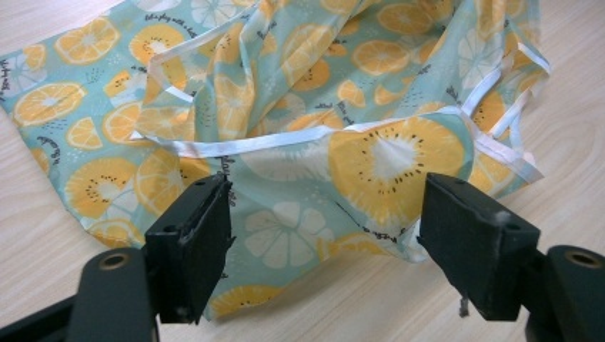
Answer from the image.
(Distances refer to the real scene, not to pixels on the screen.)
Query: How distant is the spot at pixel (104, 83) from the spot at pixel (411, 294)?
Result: 26.2 cm
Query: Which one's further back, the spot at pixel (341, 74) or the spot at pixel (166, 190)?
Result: The spot at pixel (341, 74)
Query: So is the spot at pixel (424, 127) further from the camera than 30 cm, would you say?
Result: No
